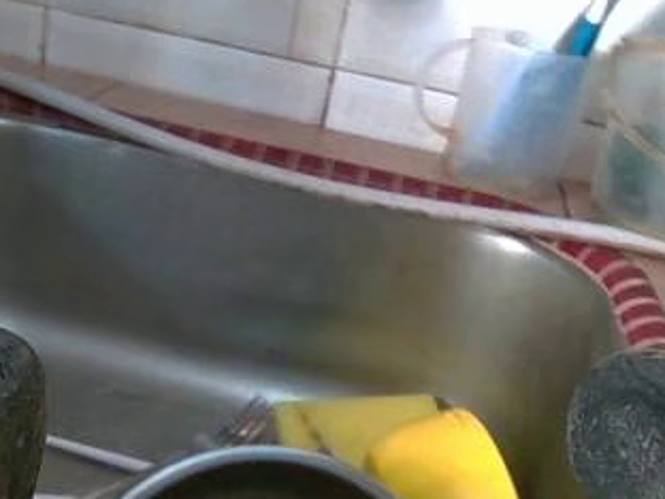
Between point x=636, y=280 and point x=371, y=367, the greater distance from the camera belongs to point x=371, y=367.
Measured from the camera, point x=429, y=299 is 18.8 inches away.
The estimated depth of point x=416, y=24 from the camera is 20.5 inches.
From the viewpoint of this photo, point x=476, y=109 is 18.6 inches away.
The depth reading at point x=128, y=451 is 18.2 inches.
